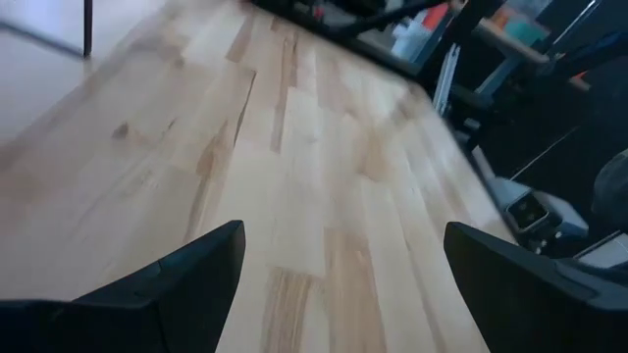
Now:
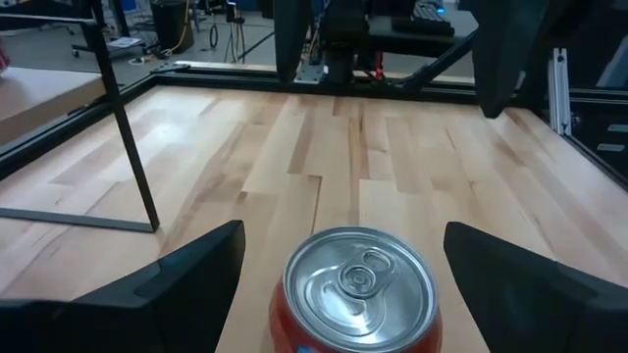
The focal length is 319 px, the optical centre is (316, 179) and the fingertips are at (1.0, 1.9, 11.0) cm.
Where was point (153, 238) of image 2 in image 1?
[81, 65]
